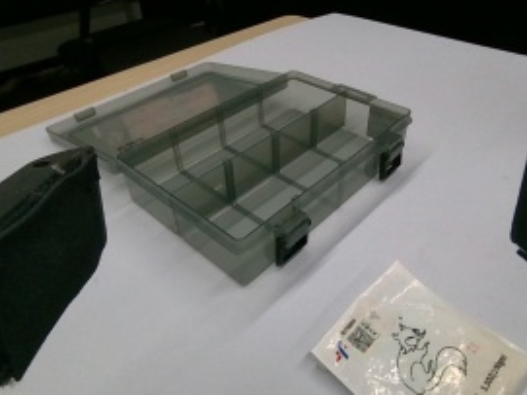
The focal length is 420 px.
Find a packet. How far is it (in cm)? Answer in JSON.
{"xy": [403, 347], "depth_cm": 21.8}
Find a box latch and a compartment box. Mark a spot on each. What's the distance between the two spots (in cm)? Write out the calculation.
Box latch: pixel (292, 230), depth ≈ 25.2 cm
Compartment box: pixel (203, 148), depth ≈ 35.9 cm
Difference in the image plane ≈ 9.0 cm
Depth difference = 35.9 - 25.2 = 10.7 cm
Total distance = √(difference in the image plane² + depth difference²) = √(9.0² + 10.7²) = 14.0 cm
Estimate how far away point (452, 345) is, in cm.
21.8
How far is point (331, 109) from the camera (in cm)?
36.9
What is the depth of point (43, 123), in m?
0.417
